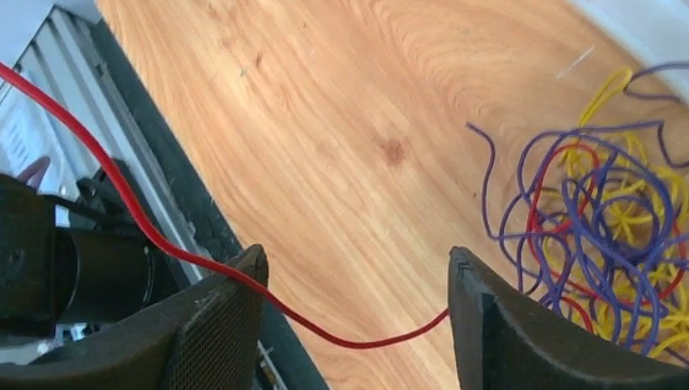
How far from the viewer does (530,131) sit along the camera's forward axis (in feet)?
0.837

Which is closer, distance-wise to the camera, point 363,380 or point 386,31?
point 363,380

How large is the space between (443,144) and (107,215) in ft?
0.849

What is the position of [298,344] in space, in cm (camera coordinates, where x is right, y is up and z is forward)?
(-2.7, -9.0, 32.0)

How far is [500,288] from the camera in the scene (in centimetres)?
10.7

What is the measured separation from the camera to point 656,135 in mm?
224

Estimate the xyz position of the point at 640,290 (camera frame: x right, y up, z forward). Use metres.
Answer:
(0.123, -0.039, 0.210)

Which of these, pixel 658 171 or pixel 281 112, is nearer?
pixel 658 171

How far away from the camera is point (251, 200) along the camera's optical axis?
0.348 metres

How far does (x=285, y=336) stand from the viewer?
0.328 m

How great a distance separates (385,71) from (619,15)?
0.134 meters

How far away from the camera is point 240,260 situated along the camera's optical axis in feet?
0.429

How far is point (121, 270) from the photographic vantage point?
1.118 ft

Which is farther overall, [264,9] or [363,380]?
[264,9]

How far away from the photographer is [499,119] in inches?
10.42

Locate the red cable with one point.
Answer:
(362,344)

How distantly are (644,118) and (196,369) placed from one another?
8.74 inches

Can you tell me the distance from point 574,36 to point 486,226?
0.103m
